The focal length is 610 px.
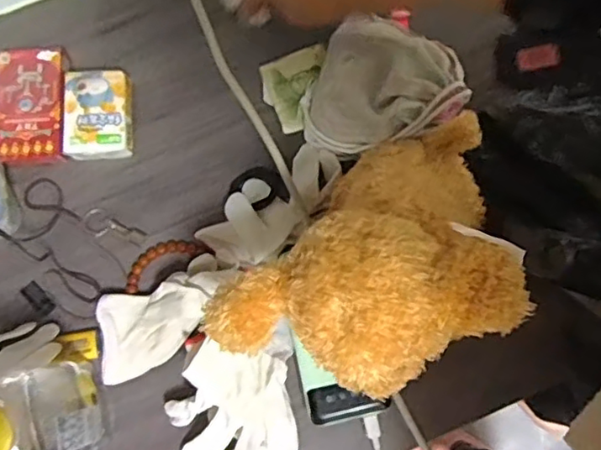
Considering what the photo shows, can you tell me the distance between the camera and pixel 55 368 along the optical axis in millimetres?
470

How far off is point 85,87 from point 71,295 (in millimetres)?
183

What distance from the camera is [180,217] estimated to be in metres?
0.54

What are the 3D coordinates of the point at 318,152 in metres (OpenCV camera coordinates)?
(0.016, -0.064, 0.532)

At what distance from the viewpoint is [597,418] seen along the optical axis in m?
0.35

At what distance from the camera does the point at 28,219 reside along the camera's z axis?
55.6 centimetres

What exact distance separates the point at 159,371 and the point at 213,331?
0.18 metres

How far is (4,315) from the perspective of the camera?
0.54 metres

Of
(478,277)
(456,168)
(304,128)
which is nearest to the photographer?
(478,277)

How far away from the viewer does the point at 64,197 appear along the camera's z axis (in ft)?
1.84

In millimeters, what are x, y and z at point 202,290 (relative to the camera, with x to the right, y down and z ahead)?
(-78, 52, 488)

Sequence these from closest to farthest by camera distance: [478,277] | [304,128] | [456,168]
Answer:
[478,277] < [456,168] < [304,128]

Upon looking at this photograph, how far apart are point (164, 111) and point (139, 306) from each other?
0.590 feet

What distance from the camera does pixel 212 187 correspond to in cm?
53.9

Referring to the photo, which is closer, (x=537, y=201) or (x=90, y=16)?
(x=537, y=201)

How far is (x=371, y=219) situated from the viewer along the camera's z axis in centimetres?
35.7

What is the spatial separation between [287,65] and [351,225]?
245mm

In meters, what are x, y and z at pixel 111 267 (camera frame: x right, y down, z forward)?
(-0.167, 0.038, 0.547)

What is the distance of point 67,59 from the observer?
56.9 cm

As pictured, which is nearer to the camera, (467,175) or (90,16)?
(467,175)

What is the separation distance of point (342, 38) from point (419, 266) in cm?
25.6

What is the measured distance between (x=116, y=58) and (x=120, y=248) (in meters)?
0.18

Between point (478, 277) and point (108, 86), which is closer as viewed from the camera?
point (478, 277)
